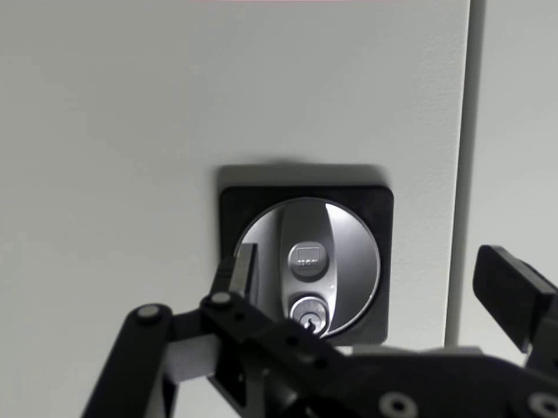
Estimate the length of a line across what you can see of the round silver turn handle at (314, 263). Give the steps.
Physical size ≈ 7.4 cm
Edges: (297, 198), (333, 335)
Size in the image = sqrt((333 - 297)^2 + (335 - 198)^2) = 142 px
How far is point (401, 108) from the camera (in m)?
0.191
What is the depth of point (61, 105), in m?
0.185
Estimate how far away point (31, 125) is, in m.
0.186
